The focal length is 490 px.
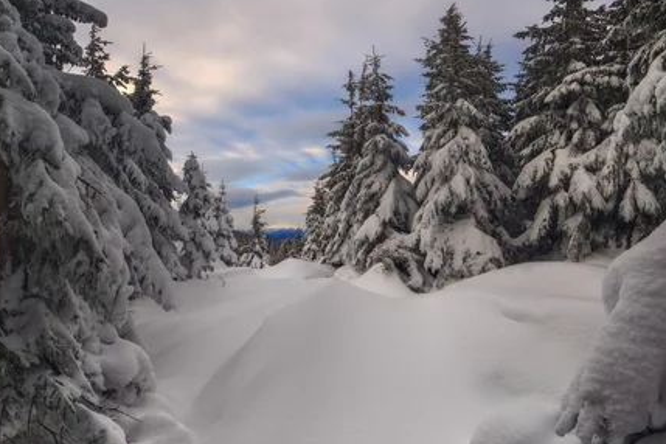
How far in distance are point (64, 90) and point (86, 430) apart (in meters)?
6.94

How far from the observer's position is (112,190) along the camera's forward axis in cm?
917

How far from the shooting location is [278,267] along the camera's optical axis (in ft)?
87.5

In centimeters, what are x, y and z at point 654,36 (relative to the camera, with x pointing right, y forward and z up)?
(766, 1158, 440)

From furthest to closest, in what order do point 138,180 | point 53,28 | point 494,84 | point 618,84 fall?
point 494,84 → point 618,84 → point 138,180 → point 53,28

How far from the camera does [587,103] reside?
16.5 meters

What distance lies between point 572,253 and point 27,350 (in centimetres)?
1550

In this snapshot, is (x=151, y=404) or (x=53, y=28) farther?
(x=53, y=28)

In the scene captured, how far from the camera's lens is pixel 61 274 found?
5937mm

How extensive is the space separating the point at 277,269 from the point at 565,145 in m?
15.5

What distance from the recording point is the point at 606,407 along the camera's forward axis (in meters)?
3.65

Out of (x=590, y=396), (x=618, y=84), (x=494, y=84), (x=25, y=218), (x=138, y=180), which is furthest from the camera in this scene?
(x=494, y=84)

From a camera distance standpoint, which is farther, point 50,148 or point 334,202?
point 334,202

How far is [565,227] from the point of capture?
16.2m

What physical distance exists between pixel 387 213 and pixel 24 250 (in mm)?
13773

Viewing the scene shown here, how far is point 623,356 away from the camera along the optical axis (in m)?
3.68

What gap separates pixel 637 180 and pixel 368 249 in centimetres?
930

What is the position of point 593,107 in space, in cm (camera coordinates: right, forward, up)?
(876, 1626, 380)

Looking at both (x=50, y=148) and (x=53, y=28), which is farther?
(x=53, y=28)

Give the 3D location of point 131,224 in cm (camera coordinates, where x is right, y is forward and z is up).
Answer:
(-382, 938, -6)

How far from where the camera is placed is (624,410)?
11.7ft

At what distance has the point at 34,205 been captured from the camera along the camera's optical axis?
5.50 meters

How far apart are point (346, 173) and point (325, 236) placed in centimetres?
640
